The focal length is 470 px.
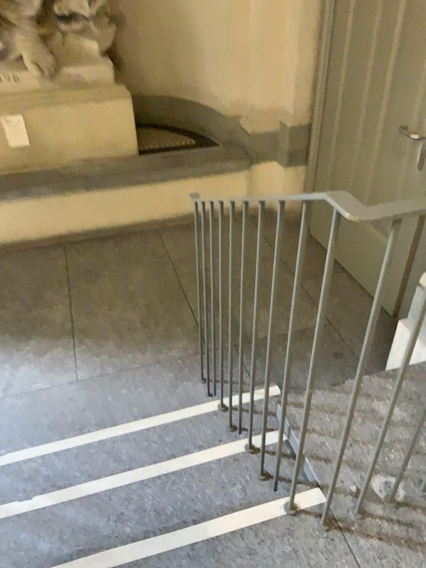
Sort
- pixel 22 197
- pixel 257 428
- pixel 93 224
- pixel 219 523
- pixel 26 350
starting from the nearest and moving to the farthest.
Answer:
pixel 219 523 < pixel 257 428 < pixel 26 350 < pixel 22 197 < pixel 93 224

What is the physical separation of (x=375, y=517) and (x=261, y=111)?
2883mm

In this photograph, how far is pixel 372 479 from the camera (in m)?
1.44

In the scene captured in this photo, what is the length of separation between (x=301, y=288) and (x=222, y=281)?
1388 mm

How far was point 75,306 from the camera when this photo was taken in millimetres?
2932

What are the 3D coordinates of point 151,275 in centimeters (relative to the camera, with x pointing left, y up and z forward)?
(43, 5, 319)

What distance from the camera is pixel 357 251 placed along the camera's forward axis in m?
3.07

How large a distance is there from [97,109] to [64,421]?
218 cm

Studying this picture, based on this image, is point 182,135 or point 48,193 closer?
point 48,193

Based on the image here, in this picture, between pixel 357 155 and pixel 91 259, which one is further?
pixel 91 259

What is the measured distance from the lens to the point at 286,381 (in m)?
1.37

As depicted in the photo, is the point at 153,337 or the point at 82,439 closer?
the point at 82,439

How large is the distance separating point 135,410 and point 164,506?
762 millimetres

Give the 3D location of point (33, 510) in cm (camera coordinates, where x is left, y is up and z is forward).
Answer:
(60, -75, 156)

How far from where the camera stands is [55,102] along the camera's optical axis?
3221 mm

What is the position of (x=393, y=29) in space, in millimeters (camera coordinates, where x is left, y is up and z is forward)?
(-865, 1226, 2287)

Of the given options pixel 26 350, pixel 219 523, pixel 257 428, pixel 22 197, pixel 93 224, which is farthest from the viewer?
pixel 93 224

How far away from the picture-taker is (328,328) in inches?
104

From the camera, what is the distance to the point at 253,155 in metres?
3.64

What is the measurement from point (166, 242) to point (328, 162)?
4.21 ft

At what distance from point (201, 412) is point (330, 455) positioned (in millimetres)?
706

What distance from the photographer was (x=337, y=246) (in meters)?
3.11

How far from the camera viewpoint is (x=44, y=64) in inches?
125
